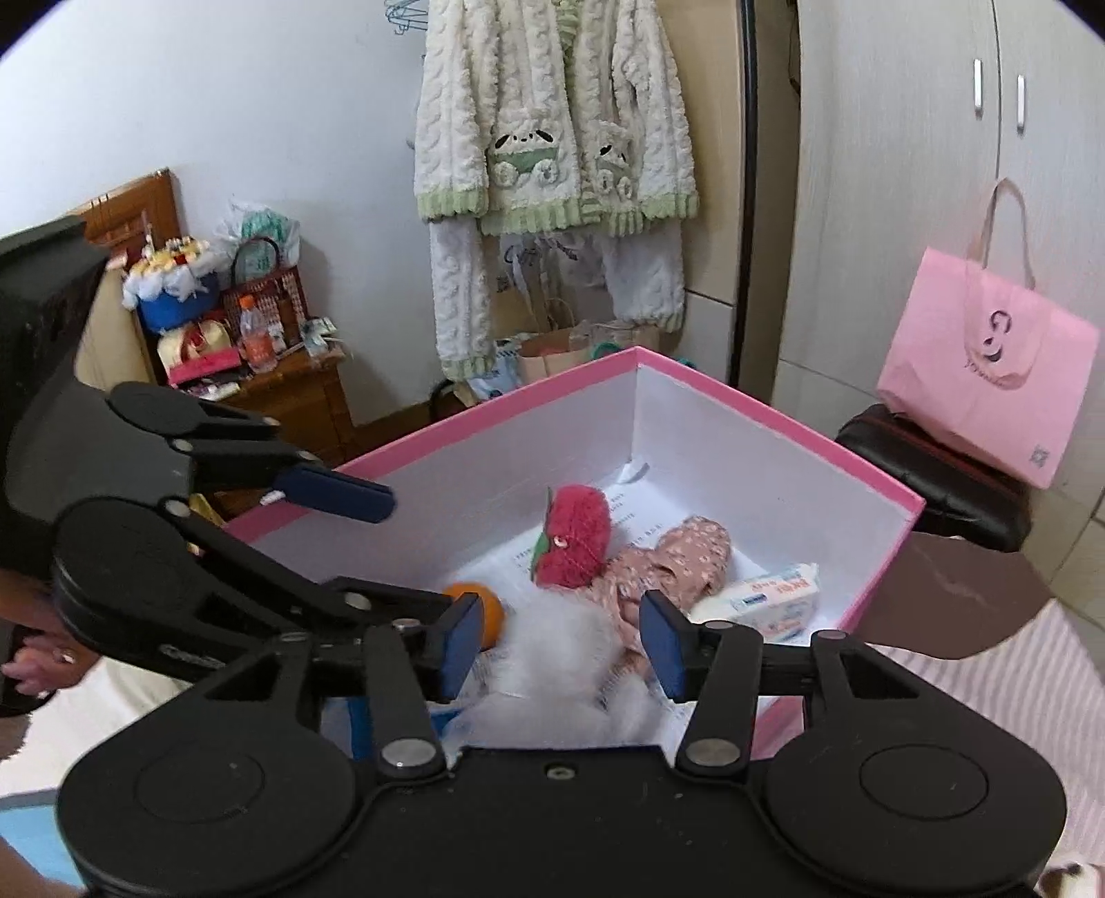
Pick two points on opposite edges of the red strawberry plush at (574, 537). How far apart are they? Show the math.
True size ≈ 3.9 cm
Edge pixels: (543, 531), (608, 545)
Size in the image = √((608 − 543)² + (545 − 531)²) = 66 px
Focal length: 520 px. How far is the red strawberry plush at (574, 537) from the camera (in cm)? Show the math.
Distance = focal length × true size ÷ size in the image = 520 × 3.9 ÷ 66 = 30.7 cm
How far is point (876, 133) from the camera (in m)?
0.55
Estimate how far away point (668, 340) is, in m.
1.23
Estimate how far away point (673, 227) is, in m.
1.02
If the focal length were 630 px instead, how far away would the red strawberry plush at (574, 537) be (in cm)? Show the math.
Distance = focal length × true size ÷ size in the image = 630 × 3.9 ÷ 66 = 37.2 cm
